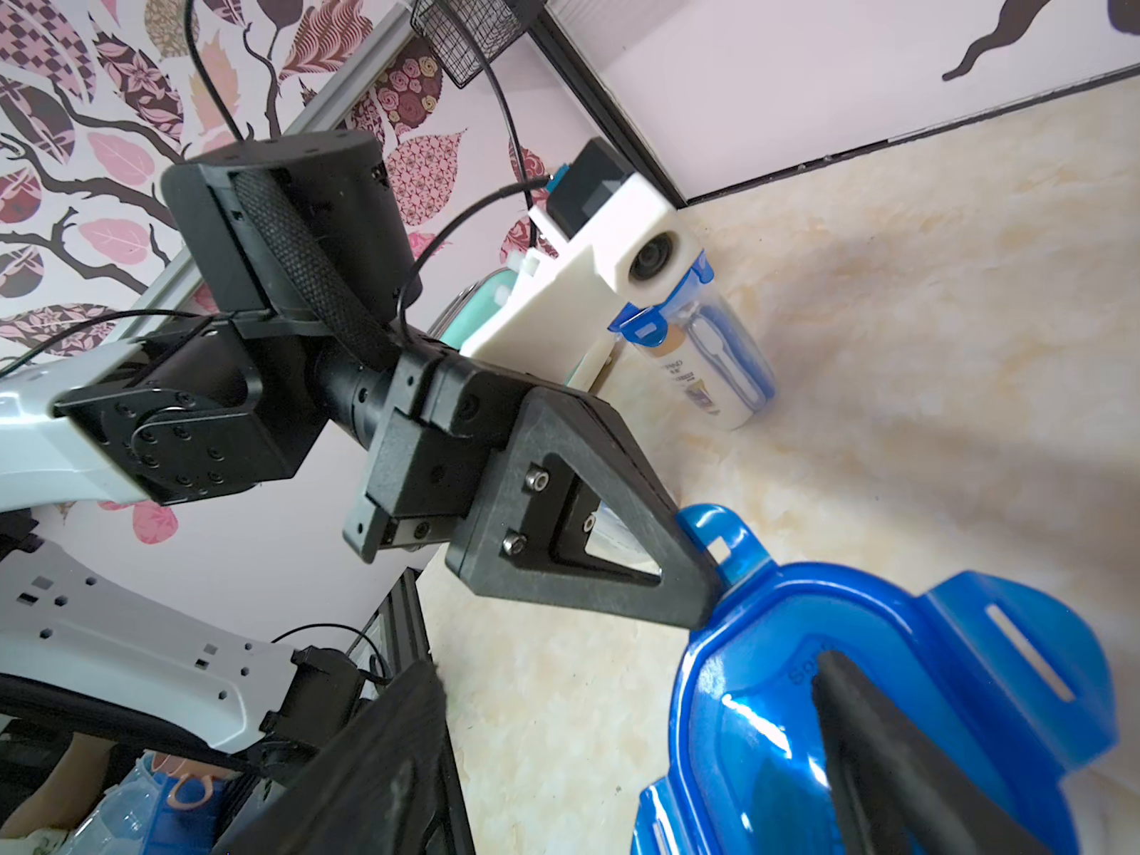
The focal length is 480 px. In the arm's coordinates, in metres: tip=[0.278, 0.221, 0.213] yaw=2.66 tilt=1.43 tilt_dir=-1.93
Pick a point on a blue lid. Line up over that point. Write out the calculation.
Blue lid: pixel (727, 743)
Spot straight below the gripper: (758, 765)
Error right in the image ≈ -0.006 m
Error up in the image ≈ 0.006 m
Image right, in the arm's axes = (cos(yaw), sin(yaw)) = (cos(2.66), sin(2.66)) = (-0.886, 0.463)
Image up, in the arm's axes = (-sin(yaw), cos(yaw)) = (-0.463, -0.886)
Move = error right · image right + error up · image up = -0.006 · (-0.886, 0.463) + 0.006 · (-0.463, -0.886) = (0.003, -0.008) m
New position = tip + move = (0.278, 0.221) + (0.003, -0.008) = (0.281, 0.213) m
Length of the move = √(0.003² + (-0.008)²) = 0.009 m
Lined up before moving (within 0.02 m)? 0.009 < 0.02, so yes
